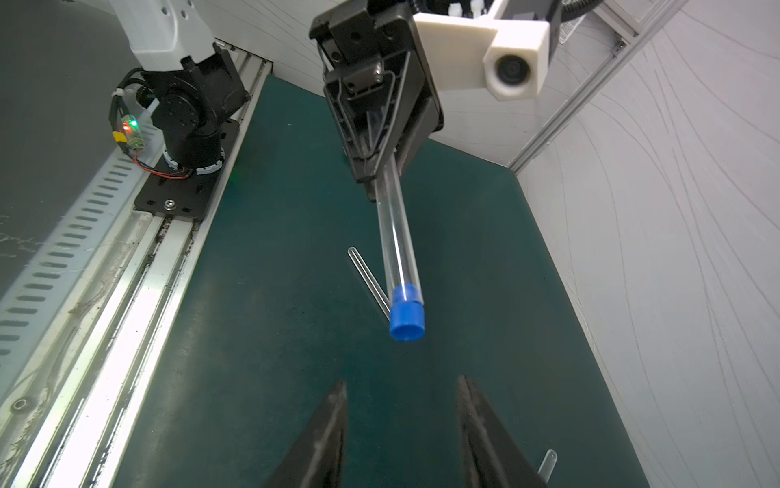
What direction, left or right, puts the gripper in line with the empty test tube at (367, 275)?
a) left b) right

a

Along the approach axis only, how far from the fingertips to the empty test tube at (367, 275)?
a) 30.2 centimetres b) 54.6 centimetres

a

